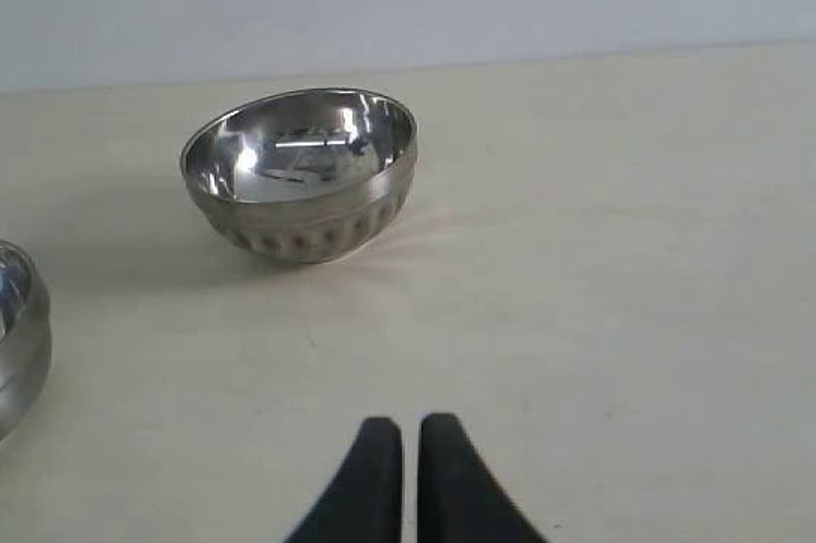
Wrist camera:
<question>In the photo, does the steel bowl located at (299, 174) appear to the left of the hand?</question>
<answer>Yes</answer>
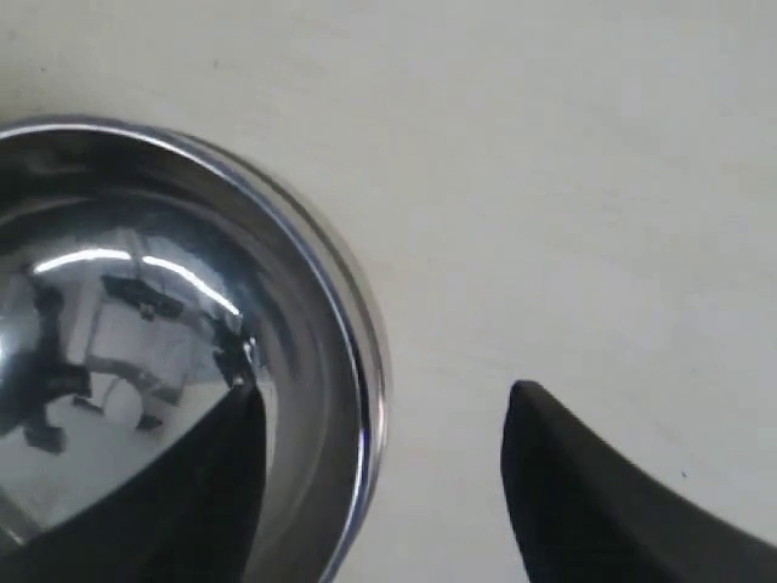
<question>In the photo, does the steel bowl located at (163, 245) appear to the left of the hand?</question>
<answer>Yes</answer>
